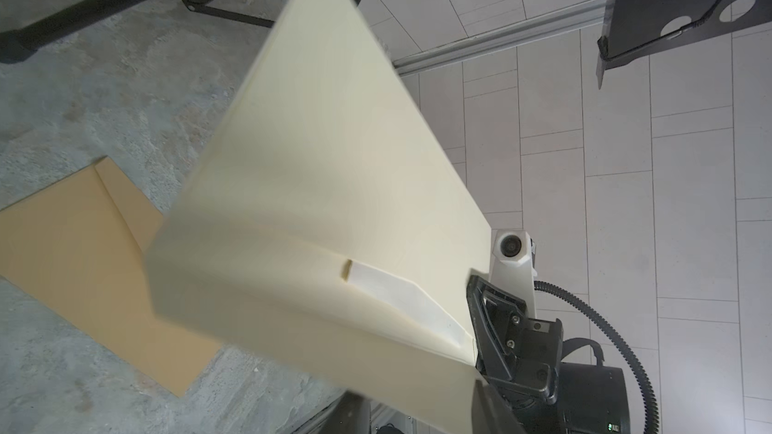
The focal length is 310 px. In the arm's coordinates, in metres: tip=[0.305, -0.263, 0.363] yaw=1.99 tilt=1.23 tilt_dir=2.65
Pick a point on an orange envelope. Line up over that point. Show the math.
Orange envelope: pixel (72, 238)
Going straight down, the gripper lands at: (8, 324)
Error right in the image ≈ 0.026 m
Error up in the image ≈ 0.064 m
Image right, in the arm's axes = (cos(yaw), sin(yaw)) = (cos(1.99), sin(1.99)) = (-0.407, 0.913)
Image up, in the arm's axes = (-sin(yaw), cos(yaw)) = (-0.913, -0.407)
Move = error right * image right + error up * image up = 0.026 * (-0.407, 0.913) + 0.064 * (-0.913, -0.407) = (-0.069, -0.002) m
Target = tip + move = (0.305, -0.263) + (-0.069, -0.002) = (0.236, -0.265) m
Length of the move = sqrt((-0.069)^2 + (-0.002)^2) = 0.069 m
Lined up already (within 0.02 m)? 0.069 >= 0.02, so no
